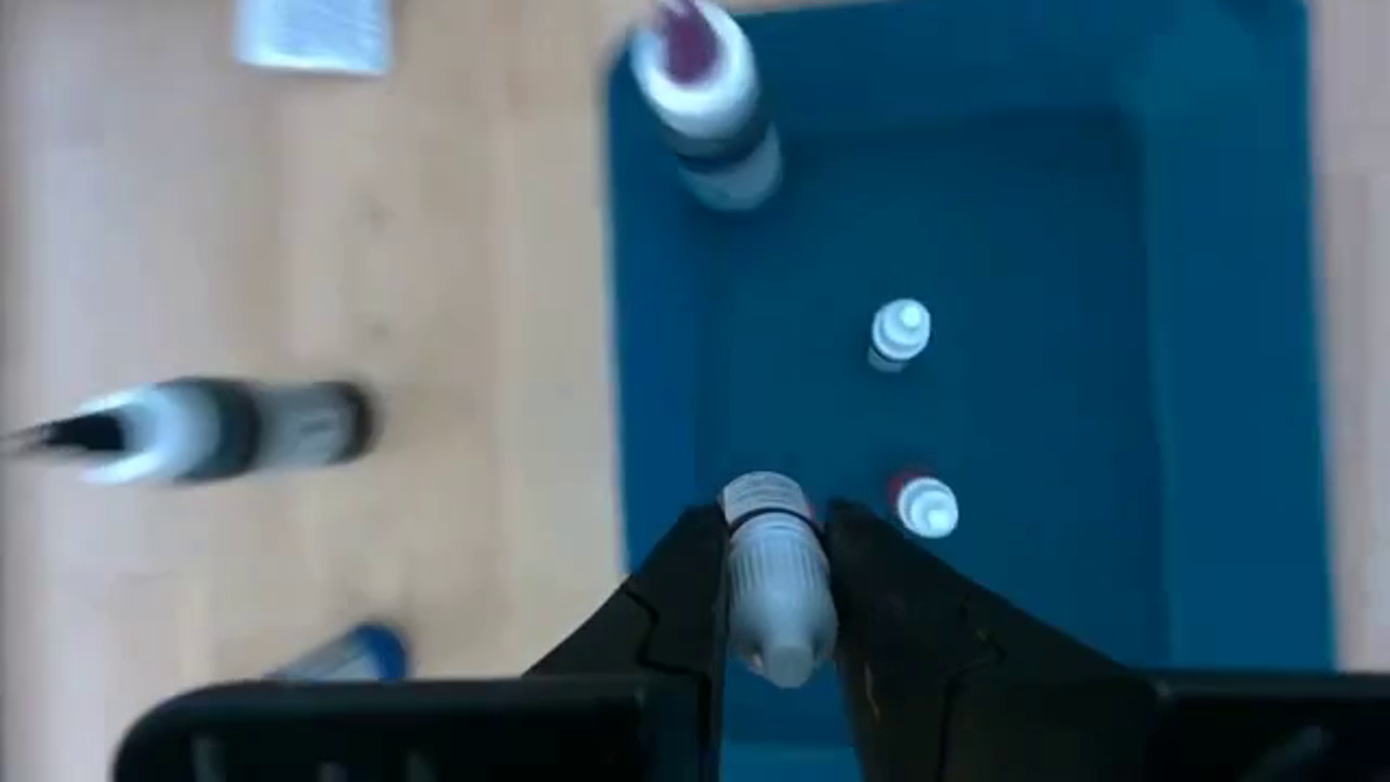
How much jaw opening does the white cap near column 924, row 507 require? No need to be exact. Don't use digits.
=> Eighteen millimetres
